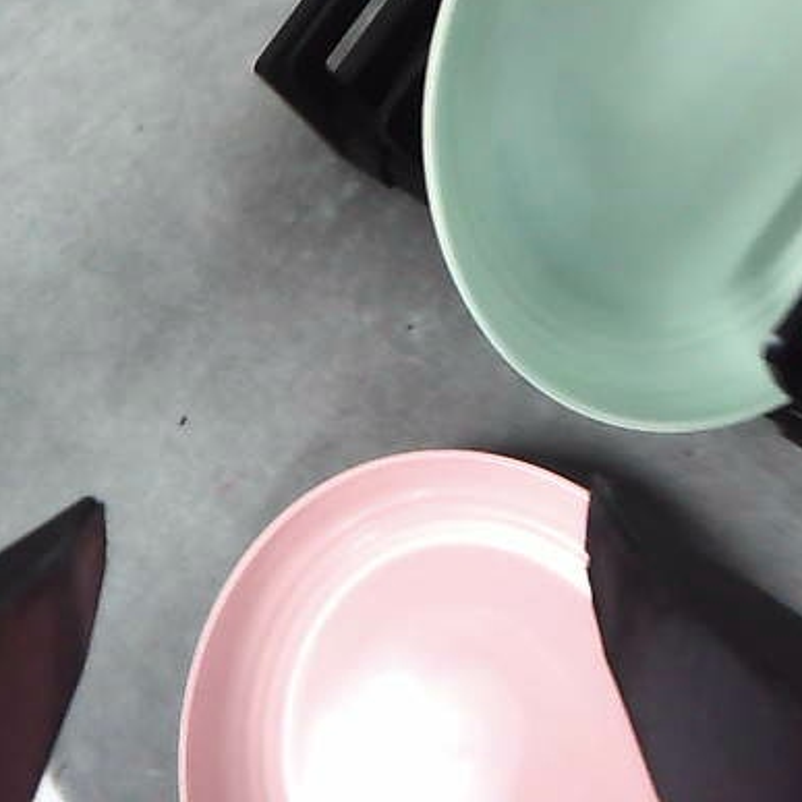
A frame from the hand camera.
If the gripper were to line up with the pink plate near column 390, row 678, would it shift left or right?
right

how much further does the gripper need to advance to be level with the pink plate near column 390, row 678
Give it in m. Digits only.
0.174

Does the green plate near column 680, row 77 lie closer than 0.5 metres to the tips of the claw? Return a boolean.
true

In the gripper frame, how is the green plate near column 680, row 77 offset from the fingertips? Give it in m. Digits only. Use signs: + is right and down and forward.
[0.106, -0.031, 0.197]

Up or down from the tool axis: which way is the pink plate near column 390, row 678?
down

